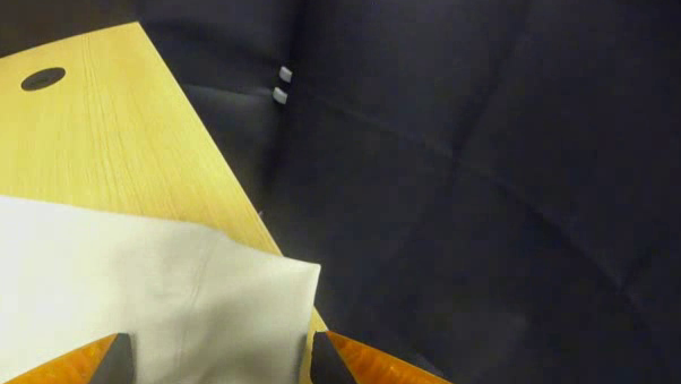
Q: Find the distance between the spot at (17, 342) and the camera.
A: 10.7 centimeters.
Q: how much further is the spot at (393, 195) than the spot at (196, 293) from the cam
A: 33.4 centimeters.
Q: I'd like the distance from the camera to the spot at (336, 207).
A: 56.4 centimeters.
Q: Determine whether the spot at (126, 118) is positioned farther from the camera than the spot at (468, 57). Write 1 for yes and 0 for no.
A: 0
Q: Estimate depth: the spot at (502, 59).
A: 32.3 centimeters.
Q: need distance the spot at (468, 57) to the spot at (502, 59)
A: 3.9 centimeters.
